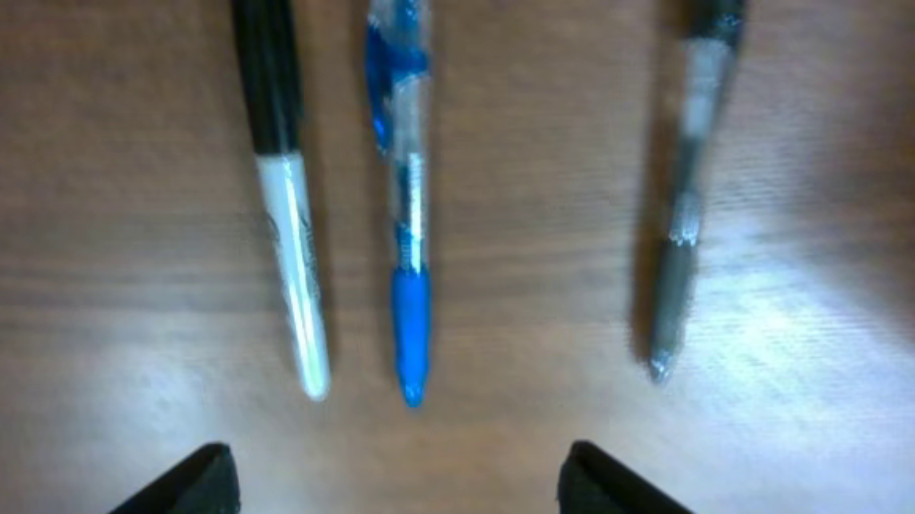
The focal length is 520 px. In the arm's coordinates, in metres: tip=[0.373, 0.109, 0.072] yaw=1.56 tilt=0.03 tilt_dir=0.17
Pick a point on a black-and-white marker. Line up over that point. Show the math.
Black-and-white marker: at (287, 223)
Where the gripper would land: (403, 288)
Error right in the image ≈ -0.032 m
Error up in the image ≈ 0.022 m
Image right, in the arm's axes = (cos(yaw), sin(yaw)) = (cos(1.56), sin(1.56)) = (0.011, 1.000)
Image up, in the arm's axes = (-sin(yaw), cos(yaw)) = (-1.000, 0.011)
Move = error right × image right + error up × image up = -0.032 × (0.011, 1.000) + 0.022 × (-1.000, 0.011) = (-0.022, -0.032) m
New position = tip + move = (0.373, 0.109) + (-0.022, -0.032) = (0.351, 0.077) m
Length of the move = √((-0.022)² + (-0.032)²) = 0.039 m
Lined up to begin with (within 0.02 m)? 0.039 ≥ 0.02, so no
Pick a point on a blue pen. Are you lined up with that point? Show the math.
Blue pen: at (404, 239)
Where the gripper would land: (403, 288)
Error right in the image ≈ 0.001 m
Error up in the image ≈ 0.016 m
Image right, in the arm's axes = (cos(yaw), sin(yaw)) = (cos(1.56), sin(1.56)) = (0.011, 1.000)
Image up, in the arm's axes = (-sin(yaw), cos(yaw)) = (-1.000, 0.011)
Move = error right × image right + error up × image up = 0.001 × (0.011, 1.000) + 0.016 × (-1.000, 0.011) = (-0.016, 0.001) m
New position = tip + move = (0.373, 0.109) + (-0.016, 0.001) = (0.357, 0.110) m
Length of the move = √((-0.016)² + 0.001²) = 0.016 m
Lined up (within 0.02 m)? 0.016 < 0.02, so yes
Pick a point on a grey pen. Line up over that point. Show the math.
Grey pen: at (680, 223)
Where the gripper would land: (403, 288)
Error right in the image ≈ 0.082 m
Error up in the image ≈ 0.021 m
Image right, in the arm's axes = (cos(yaw), sin(yaw)) = (cos(1.56), sin(1.56)) = (0.011, 1.000)
Image up, in the arm's axes = (-sin(yaw), cos(yaw)) = (-1.000, 0.011)
Move = error right × image right + error up × image up = 0.082 × (0.011, 1.000) + 0.021 × (-1.000, 0.011) = (-0.020, 0.082) m
New position = tip + move = (0.373, 0.109) + (-0.020, 0.082) = (0.353, 0.191) m
Length of the move = √((-0.020)² + 0.082²) = 0.084 m
Lined up to begin with (within 0.02 m)? 0.084 ≥ 0.02, so no
